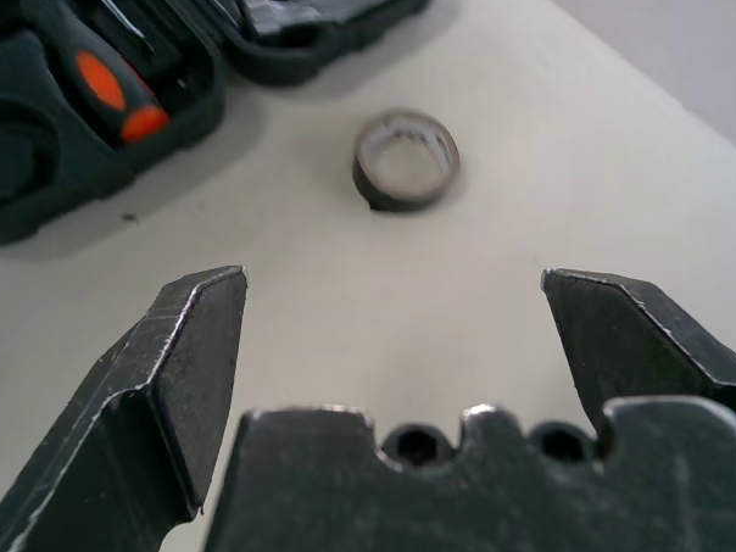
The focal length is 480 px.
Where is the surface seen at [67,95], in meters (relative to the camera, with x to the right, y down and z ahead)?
(-0.129, -0.078, 0.203)

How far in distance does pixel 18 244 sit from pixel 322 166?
0.415 feet

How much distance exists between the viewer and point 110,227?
0.632ft

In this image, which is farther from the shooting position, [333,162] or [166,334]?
[333,162]

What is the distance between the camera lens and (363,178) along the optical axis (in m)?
0.207

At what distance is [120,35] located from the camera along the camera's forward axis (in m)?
0.216

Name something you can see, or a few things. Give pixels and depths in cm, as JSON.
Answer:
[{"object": "tape roll", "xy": [405, 162], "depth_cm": 20.6}]

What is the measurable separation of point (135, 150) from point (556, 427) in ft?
0.656

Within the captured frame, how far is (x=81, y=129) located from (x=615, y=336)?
21.1 cm

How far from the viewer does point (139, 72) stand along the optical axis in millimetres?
211

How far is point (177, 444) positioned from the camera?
0.063 metres

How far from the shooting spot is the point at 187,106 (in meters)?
0.211

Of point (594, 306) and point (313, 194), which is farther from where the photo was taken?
point (313, 194)

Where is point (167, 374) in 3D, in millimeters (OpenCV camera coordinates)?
(-26, 13, 61)

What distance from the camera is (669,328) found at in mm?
67

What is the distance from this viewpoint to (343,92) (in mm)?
229

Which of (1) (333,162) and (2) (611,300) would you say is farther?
(1) (333,162)
